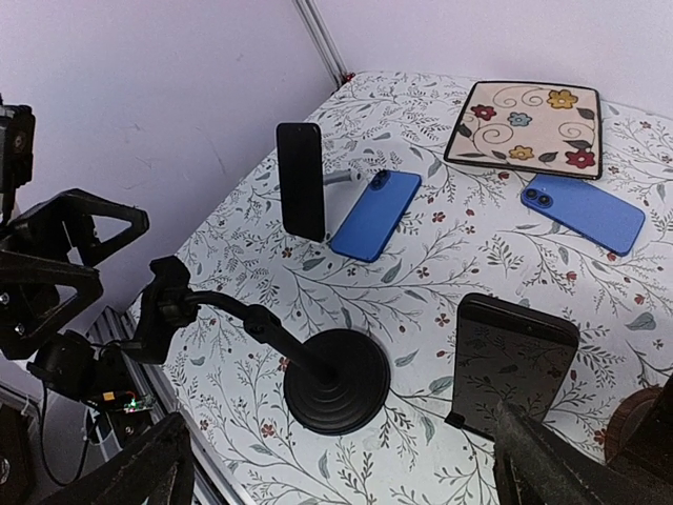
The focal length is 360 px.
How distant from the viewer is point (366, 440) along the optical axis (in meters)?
0.300

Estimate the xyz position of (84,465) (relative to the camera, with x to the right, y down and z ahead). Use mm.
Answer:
(-391, 331, 386)

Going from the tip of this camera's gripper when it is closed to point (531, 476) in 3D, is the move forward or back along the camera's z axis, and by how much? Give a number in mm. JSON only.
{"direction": "back", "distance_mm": 21}

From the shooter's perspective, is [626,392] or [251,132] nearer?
[626,392]

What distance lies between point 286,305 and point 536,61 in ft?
1.751

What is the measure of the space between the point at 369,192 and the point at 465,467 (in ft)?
1.177

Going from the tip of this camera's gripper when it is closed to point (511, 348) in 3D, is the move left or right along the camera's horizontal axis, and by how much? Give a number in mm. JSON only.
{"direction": "right", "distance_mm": 94}

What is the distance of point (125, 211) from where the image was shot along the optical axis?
0.239m

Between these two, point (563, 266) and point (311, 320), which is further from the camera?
point (311, 320)

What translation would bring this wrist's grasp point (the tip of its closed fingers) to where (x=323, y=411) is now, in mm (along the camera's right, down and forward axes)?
(-15, 103, 228)

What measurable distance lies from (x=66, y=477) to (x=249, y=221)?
0.546m

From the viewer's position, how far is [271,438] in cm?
33.4

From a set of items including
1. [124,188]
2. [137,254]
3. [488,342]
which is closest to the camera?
[488,342]

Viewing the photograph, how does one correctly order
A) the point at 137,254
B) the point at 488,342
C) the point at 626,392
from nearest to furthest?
1. the point at 488,342
2. the point at 626,392
3. the point at 137,254

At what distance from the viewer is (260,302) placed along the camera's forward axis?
0.455 m

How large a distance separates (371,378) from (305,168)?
24.9 cm

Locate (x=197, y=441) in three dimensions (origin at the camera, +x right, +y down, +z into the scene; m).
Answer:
(-0.167, 0.226, 0.362)

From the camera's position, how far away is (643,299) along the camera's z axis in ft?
0.844

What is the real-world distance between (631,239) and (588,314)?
0.102 meters

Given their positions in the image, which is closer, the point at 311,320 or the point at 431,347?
the point at 431,347

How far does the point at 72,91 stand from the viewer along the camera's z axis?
439 mm

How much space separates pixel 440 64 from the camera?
0.604 metres

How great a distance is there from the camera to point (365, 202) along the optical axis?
1.564 feet

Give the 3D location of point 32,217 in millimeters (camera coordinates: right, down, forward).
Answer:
(-212, -23, 185)

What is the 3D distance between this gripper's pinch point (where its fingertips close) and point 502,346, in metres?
0.125

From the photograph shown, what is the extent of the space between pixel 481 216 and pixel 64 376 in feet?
1.829

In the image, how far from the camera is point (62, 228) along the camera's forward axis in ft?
0.741
